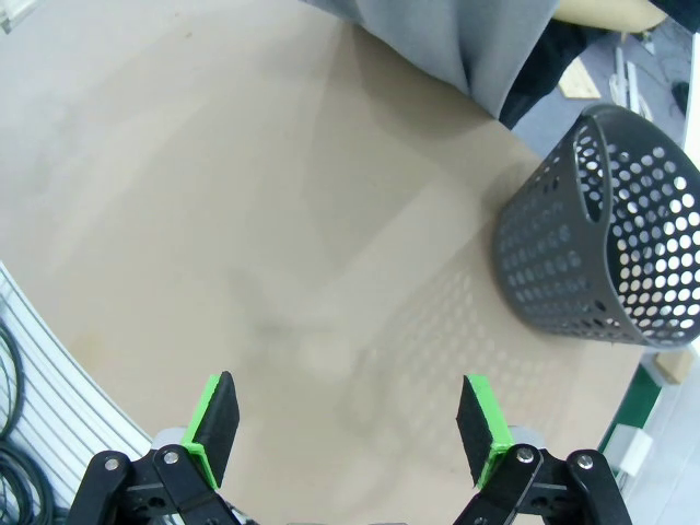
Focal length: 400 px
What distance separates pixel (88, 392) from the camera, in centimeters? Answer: ~47.7 centimeters
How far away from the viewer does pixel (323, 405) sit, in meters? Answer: ~0.393 meters
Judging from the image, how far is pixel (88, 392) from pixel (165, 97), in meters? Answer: ~0.431 meters
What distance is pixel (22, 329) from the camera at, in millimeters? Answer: ~481 millimeters
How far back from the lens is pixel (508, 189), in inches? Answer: ~18.7 inches
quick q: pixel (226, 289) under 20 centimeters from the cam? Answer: no
